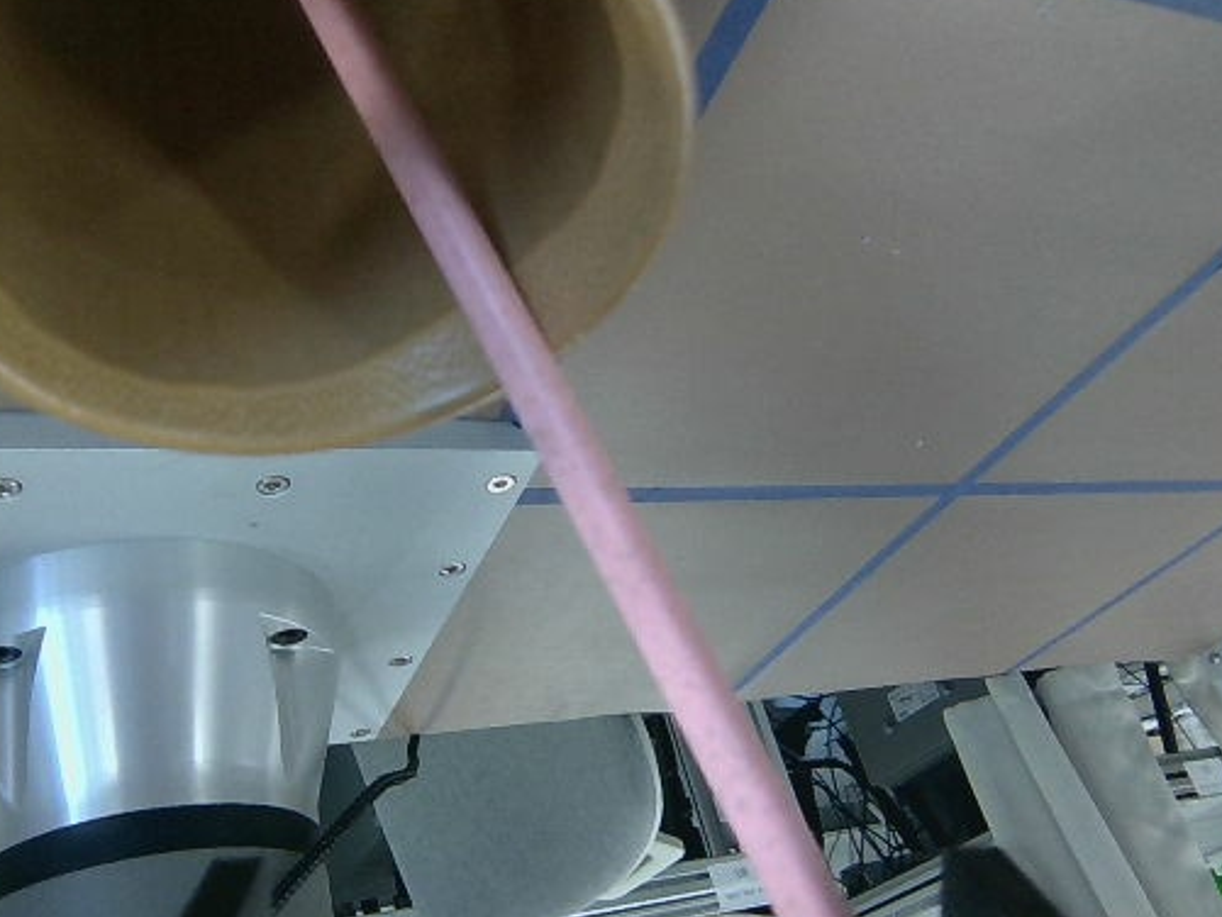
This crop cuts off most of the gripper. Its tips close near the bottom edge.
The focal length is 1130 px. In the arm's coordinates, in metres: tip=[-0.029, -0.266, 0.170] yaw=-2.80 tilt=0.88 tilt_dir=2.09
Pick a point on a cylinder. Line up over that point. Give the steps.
Cylinder: at (132, 203)
Going straight down, the gripper lands at: (391, 114)
Offset right in the image ≈ -0.045 m
Offset up in the image ≈ 0.062 m (measured parallel to the ground, though from here the point appears below the landing spot)
Image right, in the arm's axes = (cos(yaw), sin(yaw)) = (cos(-2.80), sin(-2.80)) = (-0.942, -0.335)
Image up, in the arm's axes = (-sin(yaw), cos(yaw)) = (0.335, -0.942)
Move = offset right × image right + offset up × image up = -0.045 × (-0.942, -0.335) + 0.062 × (0.335, -0.942) = (0.063, -0.043) m
New position = tip + move = (-0.029, -0.266) + (0.063, -0.043) = (0.034, -0.309) m
Length of the move = √(0.063² + (-0.043)²) = 0.076 m
Lined up before the move (within 0.02 m)? 0.076 ≥ 0.02, so no
